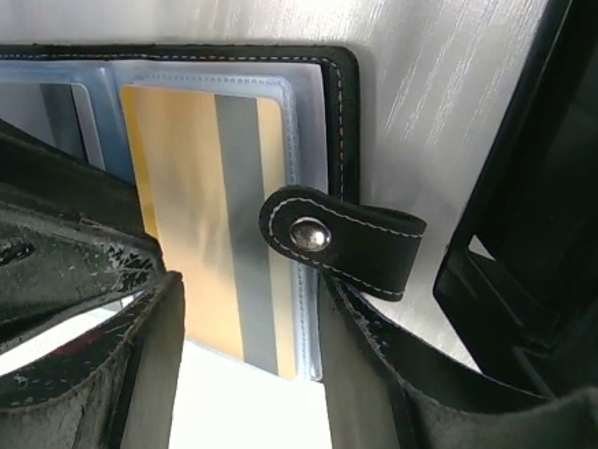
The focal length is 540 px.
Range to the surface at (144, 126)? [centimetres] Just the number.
14.9
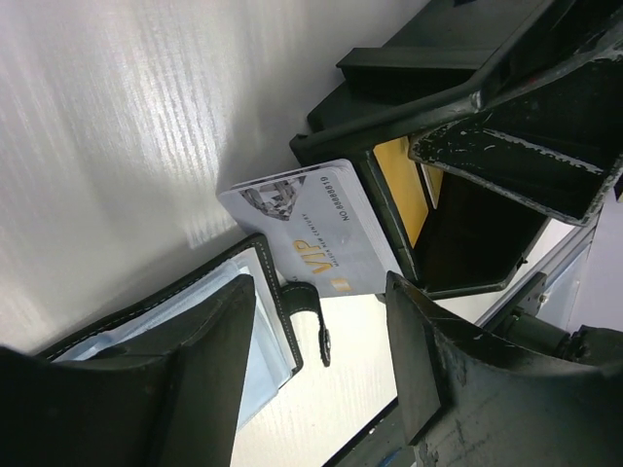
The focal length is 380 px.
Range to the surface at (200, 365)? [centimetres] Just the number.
8.3
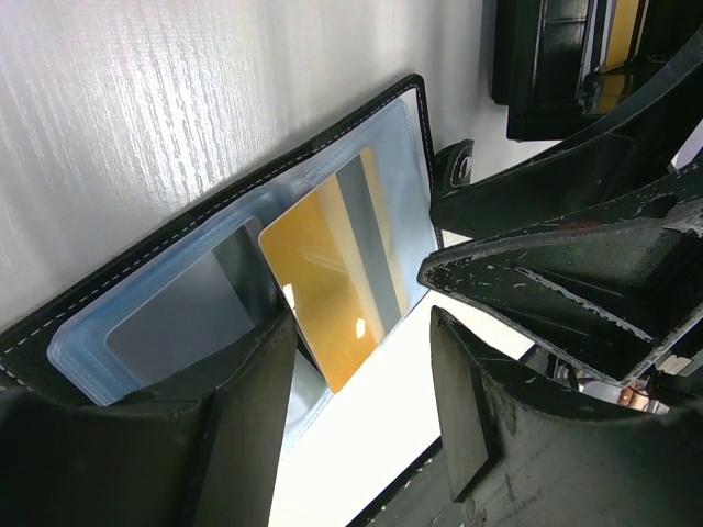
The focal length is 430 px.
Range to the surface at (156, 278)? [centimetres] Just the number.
11.2
